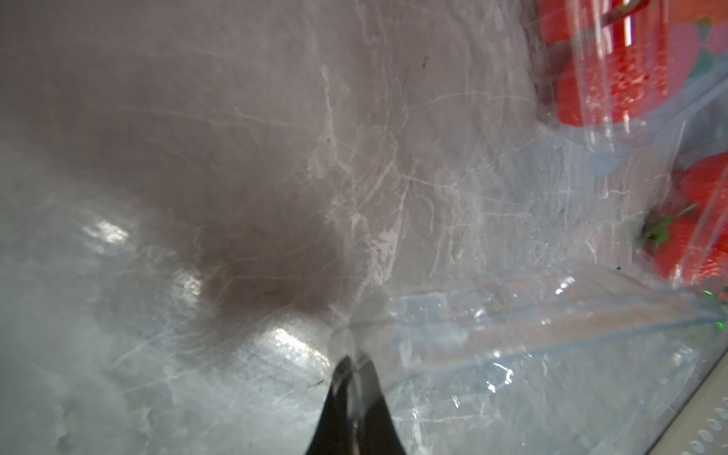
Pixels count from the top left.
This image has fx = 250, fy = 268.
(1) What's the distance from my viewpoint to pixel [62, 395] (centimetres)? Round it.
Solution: It's 8 cm away.
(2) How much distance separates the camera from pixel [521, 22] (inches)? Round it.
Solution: Depth: 4 in.
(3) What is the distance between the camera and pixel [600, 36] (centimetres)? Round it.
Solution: Pixel [600, 36] sits about 9 cm away.
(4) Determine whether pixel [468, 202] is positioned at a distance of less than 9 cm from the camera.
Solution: no
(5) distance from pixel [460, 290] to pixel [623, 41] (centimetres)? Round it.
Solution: Somewhere around 11 cm.
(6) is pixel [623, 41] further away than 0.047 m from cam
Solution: yes
